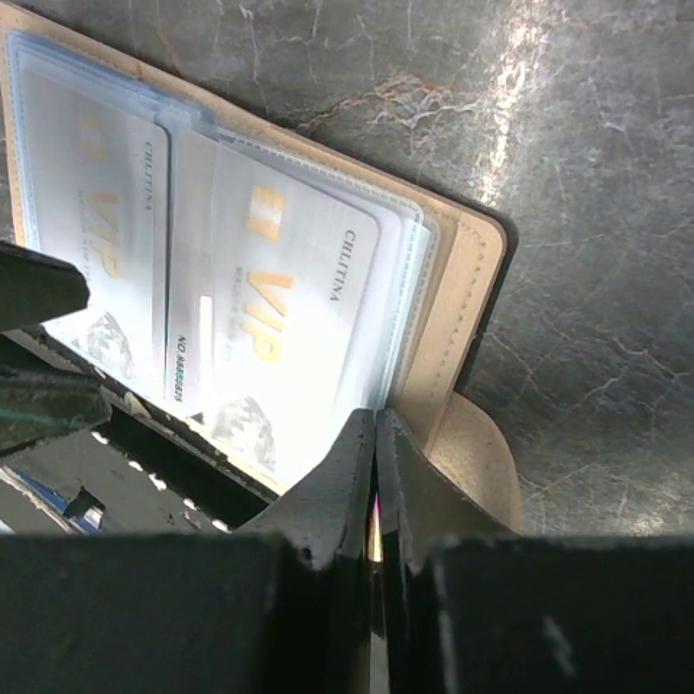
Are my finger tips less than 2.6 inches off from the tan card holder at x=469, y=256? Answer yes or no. Yes.
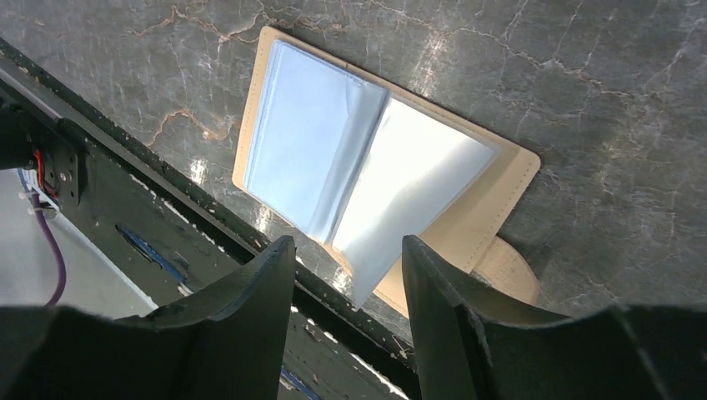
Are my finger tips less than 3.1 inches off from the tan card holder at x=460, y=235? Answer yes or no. Yes.
